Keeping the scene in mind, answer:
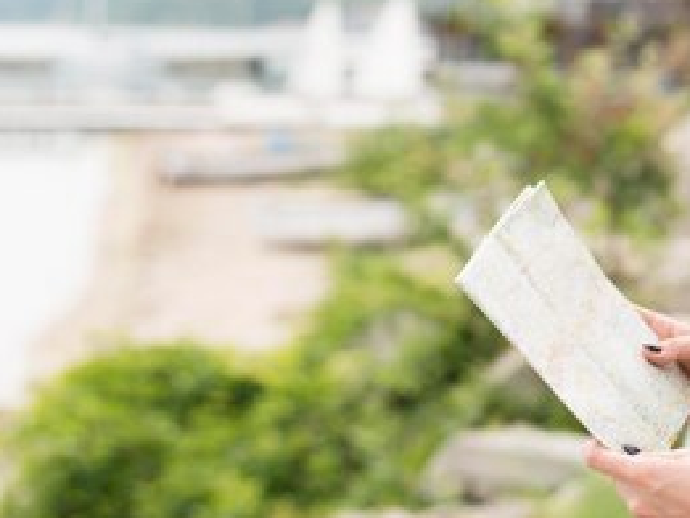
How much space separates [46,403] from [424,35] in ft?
112

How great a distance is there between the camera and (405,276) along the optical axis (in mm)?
10430

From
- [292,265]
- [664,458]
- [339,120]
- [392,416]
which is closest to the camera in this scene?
[664,458]

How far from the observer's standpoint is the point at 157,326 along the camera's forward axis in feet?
56.3

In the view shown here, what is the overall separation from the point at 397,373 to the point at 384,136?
27.5 ft

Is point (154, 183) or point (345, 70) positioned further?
point (345, 70)

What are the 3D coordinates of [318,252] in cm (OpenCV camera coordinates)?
(-34, -9, 2036)

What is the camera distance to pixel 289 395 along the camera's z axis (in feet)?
30.9

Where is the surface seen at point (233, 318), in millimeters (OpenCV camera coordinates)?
(-1190, 640, 16867)

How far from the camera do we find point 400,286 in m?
10.3

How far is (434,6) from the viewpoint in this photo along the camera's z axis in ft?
121

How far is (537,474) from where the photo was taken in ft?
23.5

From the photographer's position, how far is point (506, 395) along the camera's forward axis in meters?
8.56

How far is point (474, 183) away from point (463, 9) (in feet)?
5.96

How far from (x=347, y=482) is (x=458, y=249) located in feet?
6.50

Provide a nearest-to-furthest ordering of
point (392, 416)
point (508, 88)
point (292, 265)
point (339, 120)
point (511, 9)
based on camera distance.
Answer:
point (392, 416) < point (511, 9) < point (508, 88) < point (292, 265) < point (339, 120)

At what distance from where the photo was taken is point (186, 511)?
802 centimetres

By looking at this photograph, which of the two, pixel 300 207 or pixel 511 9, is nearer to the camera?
pixel 511 9

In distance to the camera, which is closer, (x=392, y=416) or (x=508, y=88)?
(x=392, y=416)

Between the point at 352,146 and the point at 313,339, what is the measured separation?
16676 mm

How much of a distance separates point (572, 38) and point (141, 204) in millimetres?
8863

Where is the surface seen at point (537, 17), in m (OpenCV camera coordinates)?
(1.39, -1.75, 10.96)

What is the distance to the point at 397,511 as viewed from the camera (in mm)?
7300
